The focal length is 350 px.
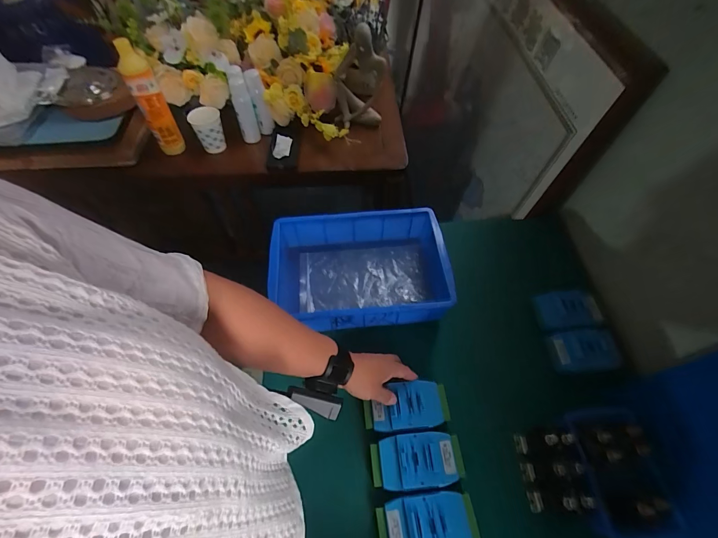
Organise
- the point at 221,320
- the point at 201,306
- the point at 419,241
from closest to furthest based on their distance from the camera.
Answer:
the point at 201,306, the point at 221,320, the point at 419,241

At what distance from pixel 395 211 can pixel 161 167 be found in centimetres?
63.8

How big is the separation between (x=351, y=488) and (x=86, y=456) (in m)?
0.445

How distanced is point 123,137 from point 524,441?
1.075 meters

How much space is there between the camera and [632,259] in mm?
575

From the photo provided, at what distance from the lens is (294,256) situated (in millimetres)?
665

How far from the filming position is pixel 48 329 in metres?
0.163

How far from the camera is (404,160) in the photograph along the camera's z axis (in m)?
0.842

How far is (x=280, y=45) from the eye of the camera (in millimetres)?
919

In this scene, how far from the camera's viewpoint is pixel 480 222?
0.767 m

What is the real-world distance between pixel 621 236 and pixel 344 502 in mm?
628

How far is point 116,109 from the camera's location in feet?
2.827

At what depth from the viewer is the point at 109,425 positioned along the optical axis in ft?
0.553

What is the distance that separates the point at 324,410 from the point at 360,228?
1.110ft

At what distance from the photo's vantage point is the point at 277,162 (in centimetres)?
85.2

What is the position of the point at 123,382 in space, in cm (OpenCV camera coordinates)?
(-12.3, 5.9, 18.1)

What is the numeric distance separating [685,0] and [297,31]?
0.730 metres

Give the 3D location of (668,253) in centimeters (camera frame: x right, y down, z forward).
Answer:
(46.3, -2.3, 51.6)

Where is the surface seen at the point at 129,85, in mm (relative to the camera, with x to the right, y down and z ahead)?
(-503, -403, 758)

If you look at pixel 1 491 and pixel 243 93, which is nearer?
pixel 1 491

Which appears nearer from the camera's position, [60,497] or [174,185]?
[60,497]

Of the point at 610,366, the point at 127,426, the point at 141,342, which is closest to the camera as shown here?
the point at 127,426

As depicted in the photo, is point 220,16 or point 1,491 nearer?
point 1,491
